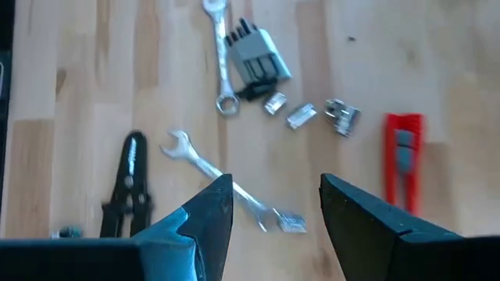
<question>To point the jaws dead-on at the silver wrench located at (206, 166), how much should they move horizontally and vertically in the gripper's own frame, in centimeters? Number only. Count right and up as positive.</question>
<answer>[-5.8, -5.5]</answer>
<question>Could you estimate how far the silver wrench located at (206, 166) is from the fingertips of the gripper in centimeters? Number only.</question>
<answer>15.0</answer>
